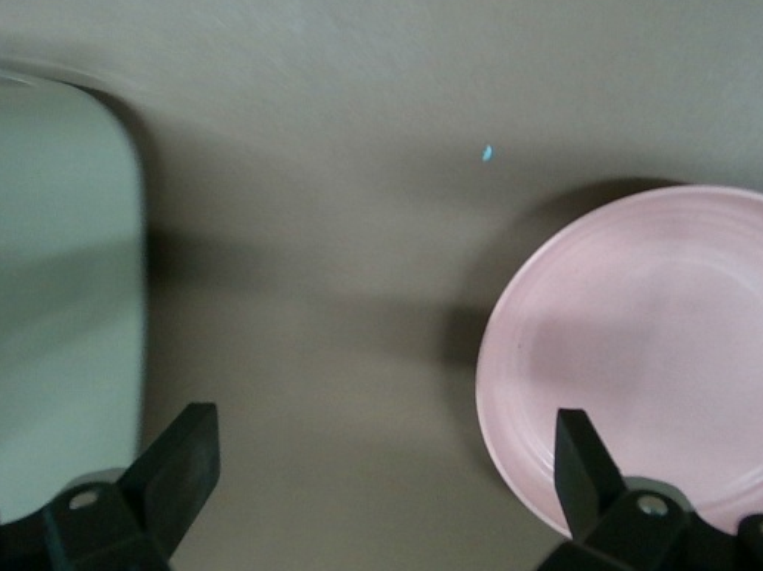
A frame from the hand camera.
What's the sideways direction that gets the gripper clear of the pink plate @ (712, 320)?
=> left
Does a forward move of 10 in take the gripper's fingertips past the pink plate @ (712, 320)?
=> yes
